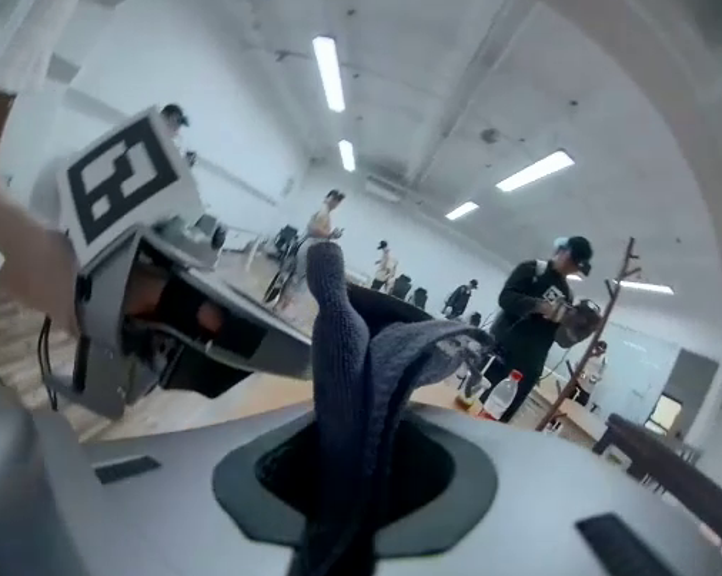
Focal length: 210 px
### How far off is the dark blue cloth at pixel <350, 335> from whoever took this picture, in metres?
0.08

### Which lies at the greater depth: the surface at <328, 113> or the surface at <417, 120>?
surface at <328, 113>

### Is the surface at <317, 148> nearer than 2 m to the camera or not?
nope

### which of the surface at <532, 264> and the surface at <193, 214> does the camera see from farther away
surface at <532, 264>

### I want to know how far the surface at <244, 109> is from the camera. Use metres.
2.78

